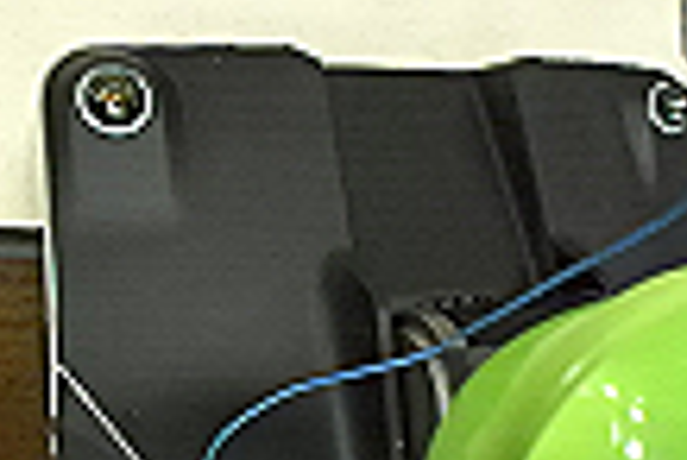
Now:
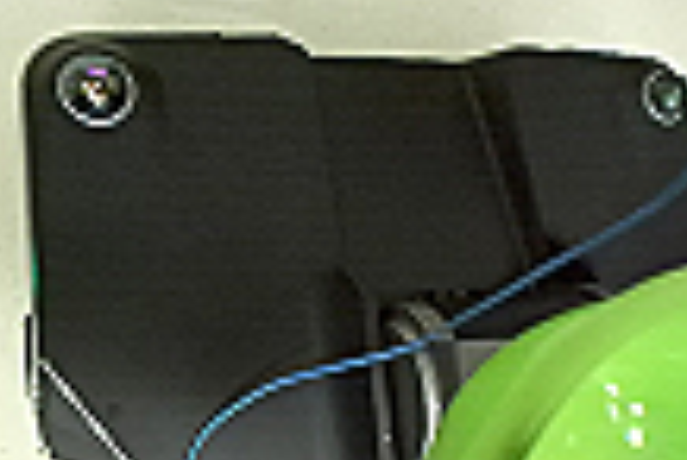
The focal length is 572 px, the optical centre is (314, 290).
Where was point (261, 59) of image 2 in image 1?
[275, 70]
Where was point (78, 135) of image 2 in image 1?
[97, 142]
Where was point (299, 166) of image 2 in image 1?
[312, 175]
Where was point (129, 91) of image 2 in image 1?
[147, 100]
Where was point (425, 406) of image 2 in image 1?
[438, 412]
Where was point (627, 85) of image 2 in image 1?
[633, 96]
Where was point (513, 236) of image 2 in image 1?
[520, 242]
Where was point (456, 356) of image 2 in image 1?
[468, 361]
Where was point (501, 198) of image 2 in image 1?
[508, 206]
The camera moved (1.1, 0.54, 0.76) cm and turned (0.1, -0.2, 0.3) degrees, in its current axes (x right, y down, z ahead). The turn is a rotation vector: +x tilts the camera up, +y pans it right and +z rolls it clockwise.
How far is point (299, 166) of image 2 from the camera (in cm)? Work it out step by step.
Match in image 1: (312, 175)
Lens distortion: small
Without the rotation = (312, 175) rotated by (-0.1, 0.2, -0.3) degrees = (313, 176)
Shift in x = 313 - 299 = 14 px
Pixels from centre = 313 - 314 = -1 px
Depth = (focal length · move right - pixels from centre · move ahead) / shift = (572 · 1.1 - (-1) · 0.76) / 14 = (629.2 - (-0.76)) / 14 = 629.96 / 14 = 45.0 cm
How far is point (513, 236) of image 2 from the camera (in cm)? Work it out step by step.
Match in image 1: (520, 242)
Lens distortion: small
Without the rotation = (520, 242) rotated by (-0.1, 0.2, -0.3) degrees = (522, 242)
Shift in x = 522 - 513 = 9 px, too small to triangulate
Depth ≈ 52.5 cm
